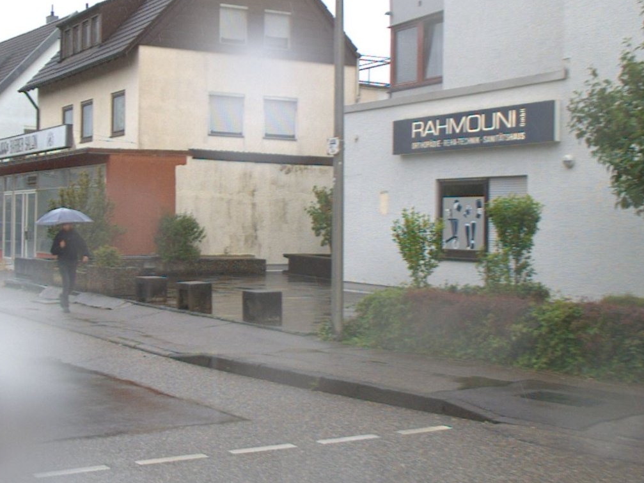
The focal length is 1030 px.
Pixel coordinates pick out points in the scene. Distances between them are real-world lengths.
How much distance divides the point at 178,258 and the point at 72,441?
1941 cm

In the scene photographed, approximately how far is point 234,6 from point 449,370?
22.7 meters

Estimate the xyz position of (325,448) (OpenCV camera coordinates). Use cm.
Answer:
(2, 137, 728)

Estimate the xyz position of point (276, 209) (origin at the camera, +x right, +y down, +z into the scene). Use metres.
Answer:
(-1.28, -0.85, 28.90)

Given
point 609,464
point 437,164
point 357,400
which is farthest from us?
point 437,164

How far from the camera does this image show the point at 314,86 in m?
33.1

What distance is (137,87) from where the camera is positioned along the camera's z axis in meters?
30.0

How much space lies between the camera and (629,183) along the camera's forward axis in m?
11.2

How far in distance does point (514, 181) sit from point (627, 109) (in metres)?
4.89

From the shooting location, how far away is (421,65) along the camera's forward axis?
2365 cm

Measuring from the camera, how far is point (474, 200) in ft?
59.2

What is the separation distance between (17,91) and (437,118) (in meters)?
31.2

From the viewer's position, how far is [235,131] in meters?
31.5

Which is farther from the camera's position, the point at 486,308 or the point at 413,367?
the point at 486,308

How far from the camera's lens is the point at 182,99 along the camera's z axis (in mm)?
30518

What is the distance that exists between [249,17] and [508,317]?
2256 centimetres

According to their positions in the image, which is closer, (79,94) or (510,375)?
(510,375)

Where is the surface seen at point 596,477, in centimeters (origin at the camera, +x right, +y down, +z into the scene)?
(168, 138, 656)

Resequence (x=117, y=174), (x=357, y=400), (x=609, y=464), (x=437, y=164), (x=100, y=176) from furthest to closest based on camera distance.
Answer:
(x=117, y=174) > (x=100, y=176) > (x=437, y=164) > (x=357, y=400) > (x=609, y=464)

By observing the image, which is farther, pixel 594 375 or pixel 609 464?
pixel 594 375

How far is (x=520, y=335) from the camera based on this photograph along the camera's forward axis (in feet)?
35.3

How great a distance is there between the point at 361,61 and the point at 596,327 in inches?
976

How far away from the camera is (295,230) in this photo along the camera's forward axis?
2925 centimetres
